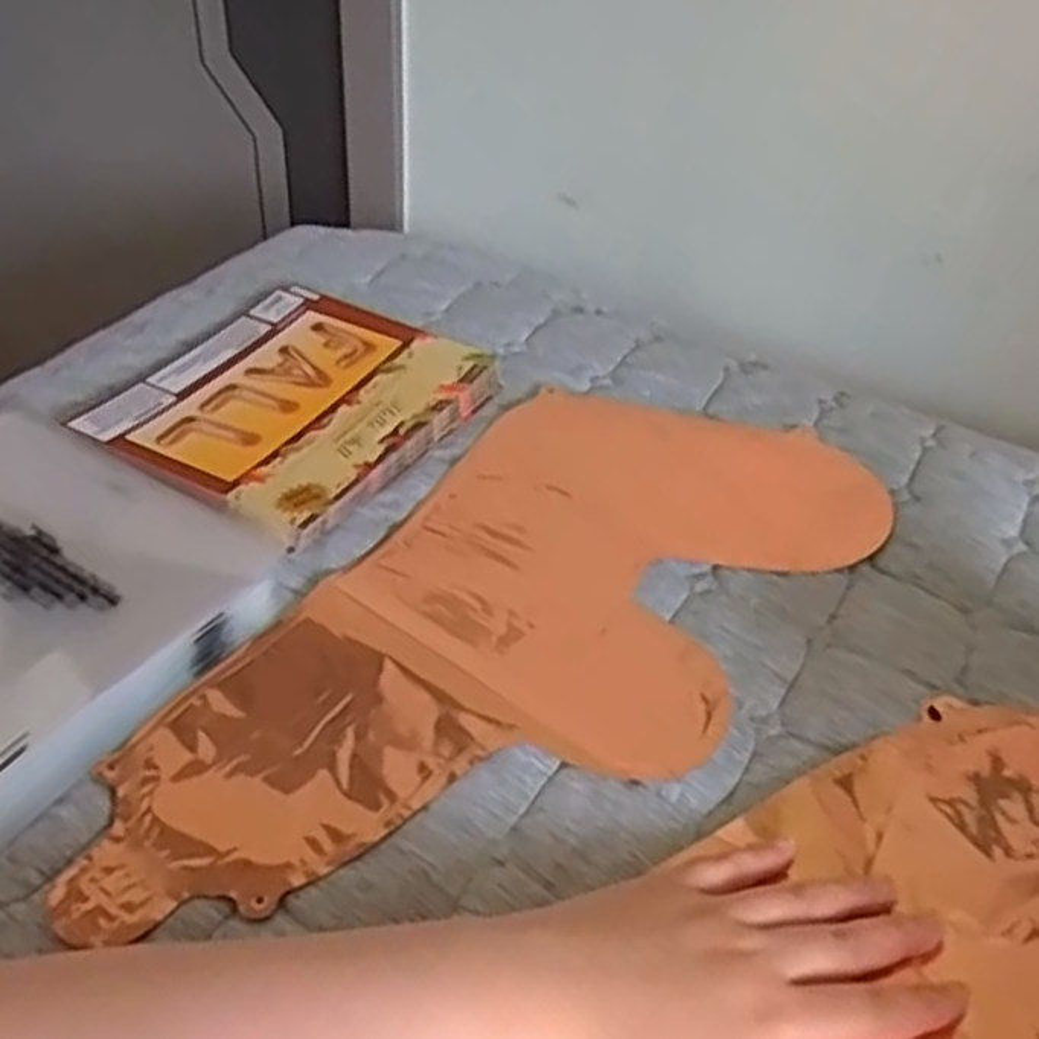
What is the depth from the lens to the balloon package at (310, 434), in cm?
62.6
